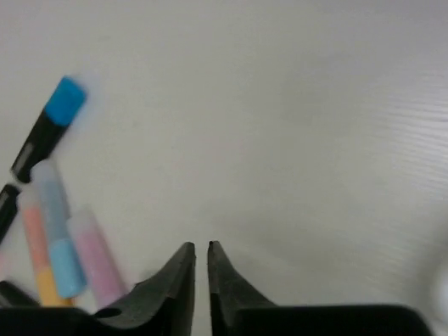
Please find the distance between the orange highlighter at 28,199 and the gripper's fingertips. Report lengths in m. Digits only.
0.211
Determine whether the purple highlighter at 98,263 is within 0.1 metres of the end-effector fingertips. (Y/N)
N
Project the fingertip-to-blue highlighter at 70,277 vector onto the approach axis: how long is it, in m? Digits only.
0.042
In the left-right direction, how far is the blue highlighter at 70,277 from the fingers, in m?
left by 0.105
